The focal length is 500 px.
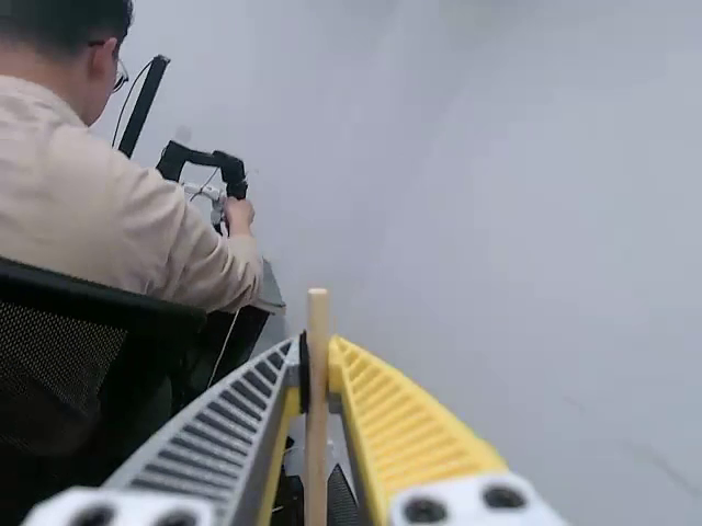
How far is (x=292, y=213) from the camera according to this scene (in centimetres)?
166.9

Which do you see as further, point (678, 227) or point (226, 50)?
point (226, 50)

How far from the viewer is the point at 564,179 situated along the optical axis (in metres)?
0.996

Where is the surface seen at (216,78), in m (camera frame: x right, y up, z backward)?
(-0.372, 0.545, -1.523)

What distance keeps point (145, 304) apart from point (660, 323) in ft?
2.381

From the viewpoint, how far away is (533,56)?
1181 mm

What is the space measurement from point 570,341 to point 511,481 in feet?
2.923

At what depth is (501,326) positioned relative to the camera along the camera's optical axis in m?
1.019

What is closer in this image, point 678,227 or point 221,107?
point 678,227

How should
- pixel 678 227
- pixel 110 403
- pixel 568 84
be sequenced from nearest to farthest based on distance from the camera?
1. pixel 110 403
2. pixel 678 227
3. pixel 568 84

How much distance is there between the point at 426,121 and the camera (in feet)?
4.943

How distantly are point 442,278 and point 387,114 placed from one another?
64.3cm

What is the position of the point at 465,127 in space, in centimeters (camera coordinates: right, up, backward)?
(33.7, 34.4, -132.7)

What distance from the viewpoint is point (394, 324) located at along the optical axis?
1333 mm

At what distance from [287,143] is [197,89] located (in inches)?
12.55

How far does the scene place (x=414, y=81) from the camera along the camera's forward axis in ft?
5.104

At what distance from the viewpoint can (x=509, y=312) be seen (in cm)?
101.3
